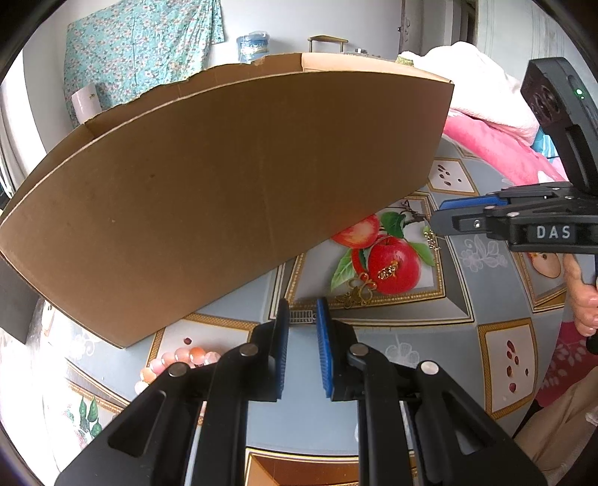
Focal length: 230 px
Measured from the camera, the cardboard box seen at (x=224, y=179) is 9 centimeters away.
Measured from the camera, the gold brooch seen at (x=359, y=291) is 15 centimeters away.
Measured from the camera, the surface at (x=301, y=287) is 15 centimeters away.
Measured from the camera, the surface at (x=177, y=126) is 6 centimeters away.
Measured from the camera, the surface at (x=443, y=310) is 13 centimeters away.
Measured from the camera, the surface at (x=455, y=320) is 13 centimeters away.
